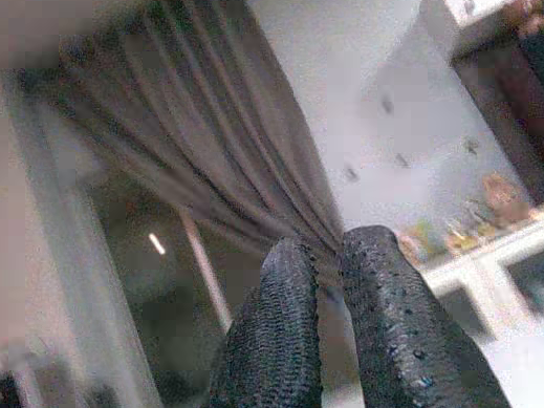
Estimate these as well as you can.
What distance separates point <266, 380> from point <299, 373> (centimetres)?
0.5 cm
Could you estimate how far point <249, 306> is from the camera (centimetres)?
7.5 cm
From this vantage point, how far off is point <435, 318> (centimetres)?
6.4 cm
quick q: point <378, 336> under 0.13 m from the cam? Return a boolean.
True
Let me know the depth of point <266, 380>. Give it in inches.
2.4 in
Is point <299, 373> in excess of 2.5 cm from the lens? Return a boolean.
True
